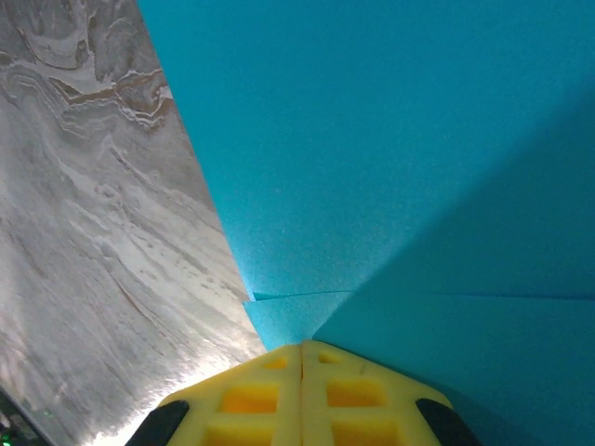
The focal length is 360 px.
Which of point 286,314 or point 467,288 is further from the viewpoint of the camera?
point 286,314

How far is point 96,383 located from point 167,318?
10.3cm

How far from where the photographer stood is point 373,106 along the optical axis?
0.206 feet

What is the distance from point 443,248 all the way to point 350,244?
19 millimetres

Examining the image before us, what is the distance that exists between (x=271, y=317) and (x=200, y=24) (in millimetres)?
73

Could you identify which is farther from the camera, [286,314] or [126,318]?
[126,318]

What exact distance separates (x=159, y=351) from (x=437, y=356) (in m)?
0.113

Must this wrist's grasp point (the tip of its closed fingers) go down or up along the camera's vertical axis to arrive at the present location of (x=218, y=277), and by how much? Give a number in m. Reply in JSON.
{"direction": "up", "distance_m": 0.019}

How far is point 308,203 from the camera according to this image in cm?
7.8

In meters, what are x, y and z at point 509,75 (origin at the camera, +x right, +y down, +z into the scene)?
(0.029, -0.020, 0.050)

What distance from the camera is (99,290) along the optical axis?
159 mm

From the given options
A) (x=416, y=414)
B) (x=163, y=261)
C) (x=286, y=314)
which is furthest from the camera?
(x=163, y=261)

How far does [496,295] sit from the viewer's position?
0.060m

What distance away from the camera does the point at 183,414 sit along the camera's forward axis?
0.060m

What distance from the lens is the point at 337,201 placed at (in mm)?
73

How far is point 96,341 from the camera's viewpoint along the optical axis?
178mm

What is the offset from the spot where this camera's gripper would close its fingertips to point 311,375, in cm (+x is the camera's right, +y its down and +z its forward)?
(0.2, -0.5, -2.1)

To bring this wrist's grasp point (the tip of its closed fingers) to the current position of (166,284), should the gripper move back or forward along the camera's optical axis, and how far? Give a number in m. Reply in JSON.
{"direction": "forward", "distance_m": 0.033}

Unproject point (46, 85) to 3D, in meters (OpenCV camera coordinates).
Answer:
(-0.098, -0.053, 0.139)

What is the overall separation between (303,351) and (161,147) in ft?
0.233

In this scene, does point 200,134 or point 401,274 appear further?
point 200,134

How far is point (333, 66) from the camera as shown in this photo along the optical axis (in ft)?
0.212

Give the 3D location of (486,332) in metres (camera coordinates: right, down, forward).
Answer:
(0.032, 0.019, 0.062)

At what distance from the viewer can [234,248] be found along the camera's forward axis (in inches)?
3.83

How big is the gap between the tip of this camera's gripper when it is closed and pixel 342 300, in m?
0.024

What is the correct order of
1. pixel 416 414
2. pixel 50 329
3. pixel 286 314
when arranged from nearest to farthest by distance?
1. pixel 416 414
2. pixel 286 314
3. pixel 50 329

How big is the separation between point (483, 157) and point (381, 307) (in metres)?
0.035
